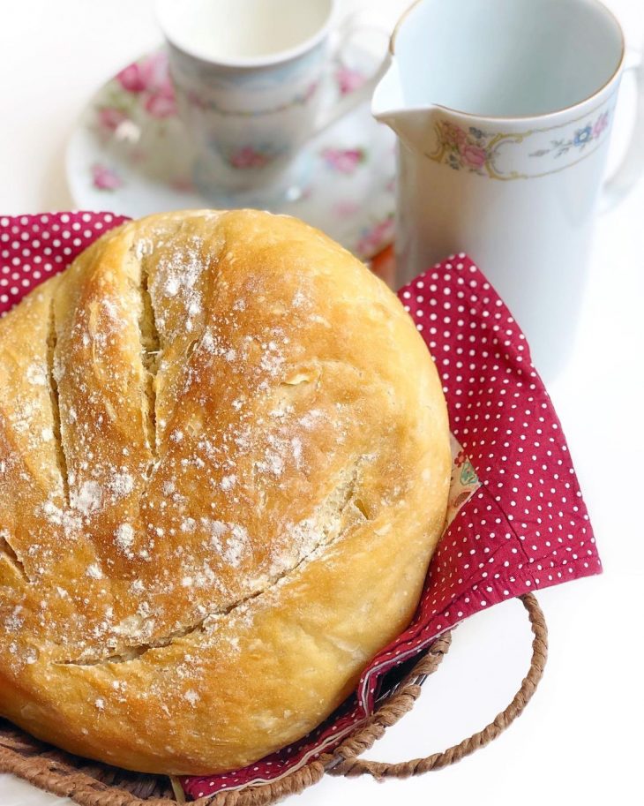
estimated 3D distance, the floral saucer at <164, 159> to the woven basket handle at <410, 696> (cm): 31.3
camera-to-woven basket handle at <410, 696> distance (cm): 46.6
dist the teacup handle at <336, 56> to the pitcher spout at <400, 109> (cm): 19.4
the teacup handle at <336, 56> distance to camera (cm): 68.2
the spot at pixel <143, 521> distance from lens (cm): 48.0
